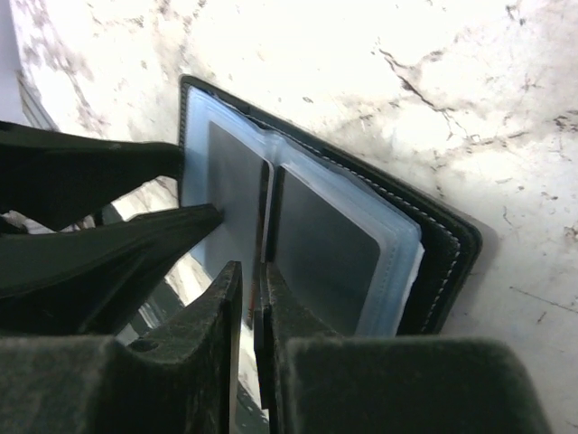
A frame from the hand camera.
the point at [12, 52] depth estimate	576 mm
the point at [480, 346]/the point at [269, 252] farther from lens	the point at [269, 252]
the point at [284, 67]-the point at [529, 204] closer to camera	the point at [529, 204]
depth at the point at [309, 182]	129 mm
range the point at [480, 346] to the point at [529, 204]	70 mm
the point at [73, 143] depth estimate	162 mm
